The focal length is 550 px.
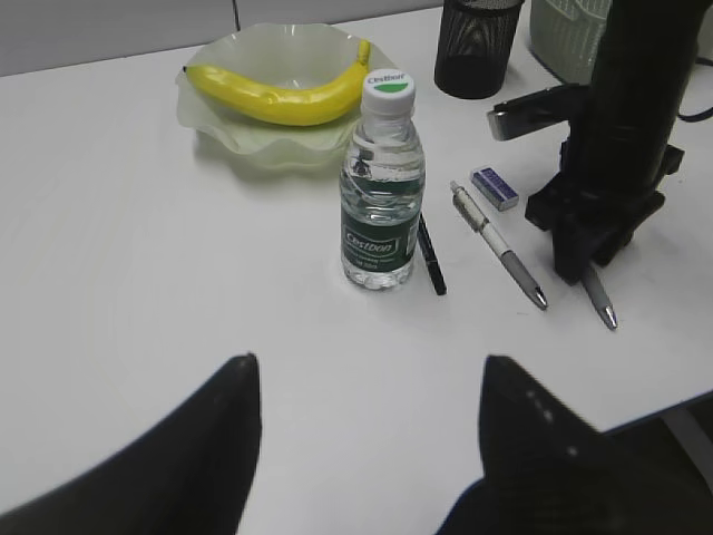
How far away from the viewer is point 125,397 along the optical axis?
0.371 metres

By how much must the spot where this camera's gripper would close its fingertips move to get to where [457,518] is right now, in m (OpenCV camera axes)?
(0.056, 0.124, 0.203)

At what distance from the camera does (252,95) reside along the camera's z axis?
0.531m

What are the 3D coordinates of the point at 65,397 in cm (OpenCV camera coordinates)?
(-19.5, 10.1, 37.0)

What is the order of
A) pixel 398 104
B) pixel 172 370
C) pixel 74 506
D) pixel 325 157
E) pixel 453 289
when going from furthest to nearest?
pixel 325 157
pixel 453 289
pixel 172 370
pixel 398 104
pixel 74 506

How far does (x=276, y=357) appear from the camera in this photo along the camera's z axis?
0.391m

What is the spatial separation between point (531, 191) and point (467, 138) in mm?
90

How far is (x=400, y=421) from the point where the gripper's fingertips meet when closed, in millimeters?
256

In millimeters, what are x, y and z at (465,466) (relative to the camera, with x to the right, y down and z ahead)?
(67, 137, 343)

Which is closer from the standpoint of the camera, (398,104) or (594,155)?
(398,104)

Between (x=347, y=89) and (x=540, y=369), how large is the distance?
1.037ft

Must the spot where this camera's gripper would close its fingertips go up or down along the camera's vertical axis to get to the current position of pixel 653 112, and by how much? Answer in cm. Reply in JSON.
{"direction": "up", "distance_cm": 11.7}

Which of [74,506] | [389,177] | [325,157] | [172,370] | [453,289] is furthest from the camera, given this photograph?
[325,157]

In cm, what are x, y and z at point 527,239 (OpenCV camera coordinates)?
(14.5, -0.7, 46.7)

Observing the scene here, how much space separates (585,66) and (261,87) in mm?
334

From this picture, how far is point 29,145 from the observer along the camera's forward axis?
53.8 cm

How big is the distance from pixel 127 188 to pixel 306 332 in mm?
228

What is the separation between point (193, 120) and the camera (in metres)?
0.500

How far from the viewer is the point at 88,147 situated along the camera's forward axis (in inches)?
21.16

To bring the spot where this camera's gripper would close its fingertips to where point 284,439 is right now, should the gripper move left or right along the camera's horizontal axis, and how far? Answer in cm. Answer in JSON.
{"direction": "left", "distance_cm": 4.9}

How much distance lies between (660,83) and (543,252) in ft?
0.555

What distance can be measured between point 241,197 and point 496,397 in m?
0.417

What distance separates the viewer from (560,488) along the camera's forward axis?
0.252 feet

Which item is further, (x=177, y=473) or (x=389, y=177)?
(x=389, y=177)

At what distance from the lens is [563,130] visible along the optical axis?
0.562 meters

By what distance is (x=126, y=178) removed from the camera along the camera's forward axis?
509 mm
